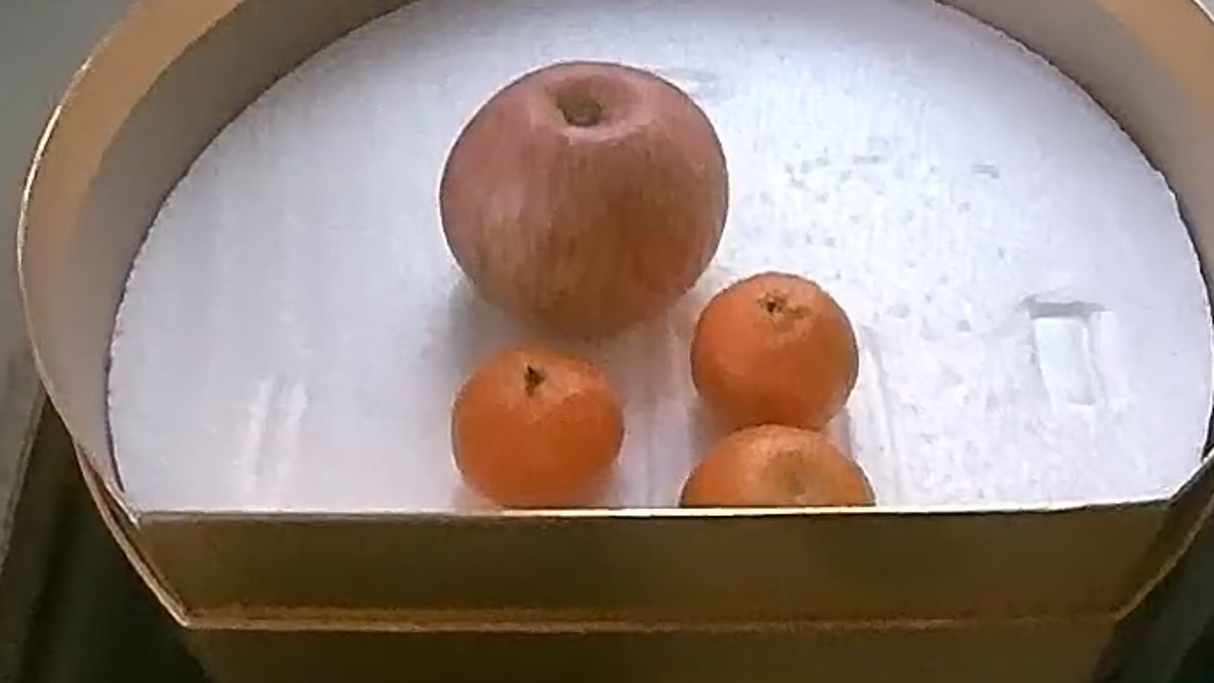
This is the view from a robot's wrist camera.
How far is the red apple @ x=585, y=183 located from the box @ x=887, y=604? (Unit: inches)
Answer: Approximately 5.5 in.
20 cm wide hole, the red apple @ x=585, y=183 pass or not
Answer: yes
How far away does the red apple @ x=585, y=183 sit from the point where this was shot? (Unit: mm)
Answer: Depth: 347 mm.
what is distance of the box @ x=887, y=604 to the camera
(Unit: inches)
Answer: The depth is 11.5 in.
